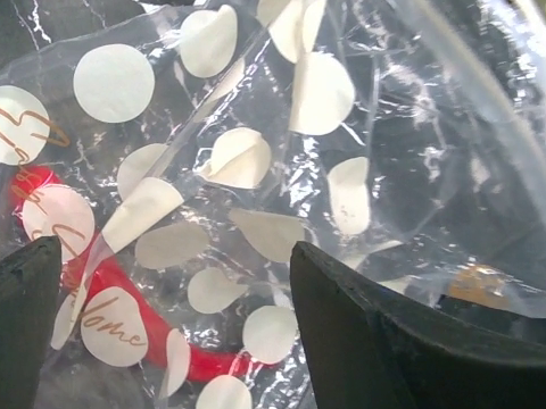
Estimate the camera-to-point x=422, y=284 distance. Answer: 8.4 inches.
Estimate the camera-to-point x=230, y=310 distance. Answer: 9.3 inches.
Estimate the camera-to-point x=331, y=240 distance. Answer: 6.9 inches.
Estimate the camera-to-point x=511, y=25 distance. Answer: 6.7 inches.
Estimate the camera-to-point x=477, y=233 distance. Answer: 8.2 inches.
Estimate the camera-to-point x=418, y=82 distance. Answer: 6.9 inches.
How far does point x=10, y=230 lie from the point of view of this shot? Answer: 6.3 inches.
